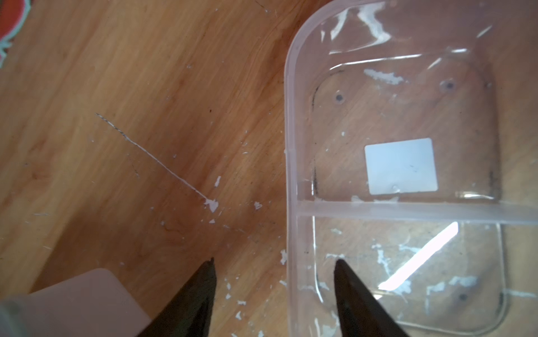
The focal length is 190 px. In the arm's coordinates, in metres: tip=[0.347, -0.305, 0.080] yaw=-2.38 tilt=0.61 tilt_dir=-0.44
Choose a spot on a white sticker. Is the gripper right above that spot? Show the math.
White sticker: pixel (400, 163)
Spot straight below the gripper: (290, 236)
Offset right in the image ≈ 0.082 m
Offset up in the image ≈ 0.053 m
Image right, in the arm's axes = (cos(yaw), sin(yaw)) = (cos(-2.38), sin(-2.38)) = (-0.724, -0.690)
Image up, in the arm's axes = (-sin(yaw), cos(yaw)) = (0.690, -0.724)
Move = offset right · image right + offset up · image up = 0.082 · (-0.724, -0.690) + 0.053 · (0.690, -0.724) = (-0.023, -0.095) m
Goal = tip + move = (0.347, -0.305) + (-0.023, -0.095) = (0.324, -0.400) m
Length of the move = √((-0.023)² + (-0.095)²) = 0.098 m
Lined up (within 0.02 m)? 0.098 ≥ 0.02, so no
